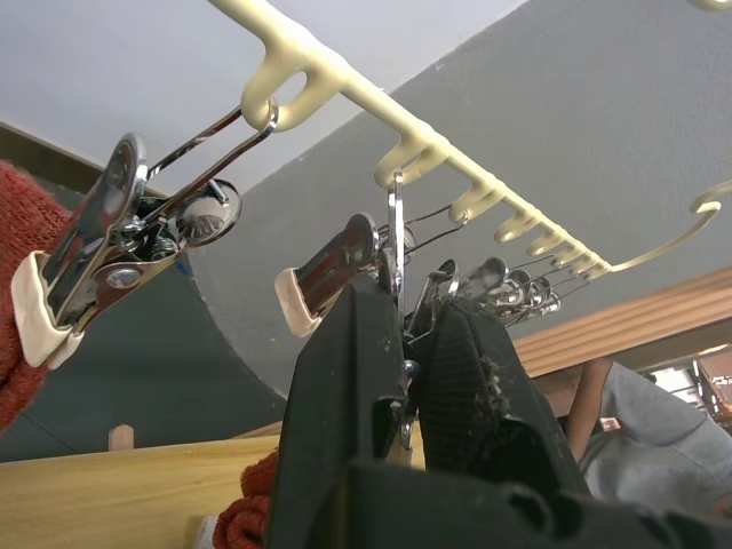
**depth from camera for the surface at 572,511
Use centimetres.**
5.3

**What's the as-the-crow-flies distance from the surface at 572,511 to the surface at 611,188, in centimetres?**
67.3

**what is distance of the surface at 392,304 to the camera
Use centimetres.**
8.0

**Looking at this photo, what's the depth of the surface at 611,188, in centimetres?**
62.5

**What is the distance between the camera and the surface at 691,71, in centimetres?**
59.2

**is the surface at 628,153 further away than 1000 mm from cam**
No

